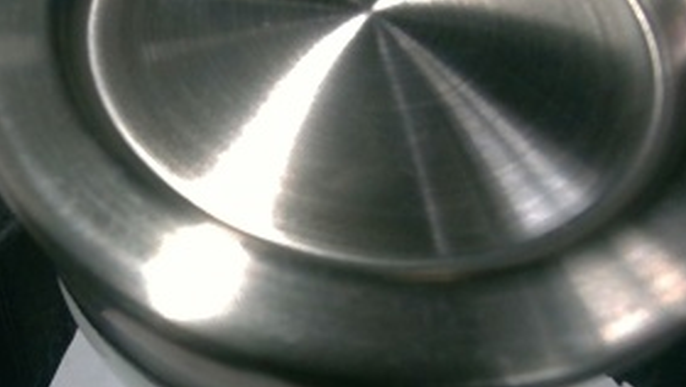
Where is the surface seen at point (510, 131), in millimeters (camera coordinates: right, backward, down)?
(22, -75, -8)

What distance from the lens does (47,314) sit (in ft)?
0.259

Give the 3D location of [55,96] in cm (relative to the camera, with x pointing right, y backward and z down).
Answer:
(-3.8, -6.7, -1.3)

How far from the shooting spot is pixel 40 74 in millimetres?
67

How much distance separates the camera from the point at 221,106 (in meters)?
0.072

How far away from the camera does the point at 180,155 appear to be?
0.226ft

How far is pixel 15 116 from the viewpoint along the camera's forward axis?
64mm

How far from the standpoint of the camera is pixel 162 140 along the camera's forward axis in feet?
0.228

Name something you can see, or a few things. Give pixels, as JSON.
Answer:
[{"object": "brushed steel lid", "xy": [373, 104]}]

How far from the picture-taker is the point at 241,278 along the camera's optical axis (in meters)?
0.059

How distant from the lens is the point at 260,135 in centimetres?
7.1
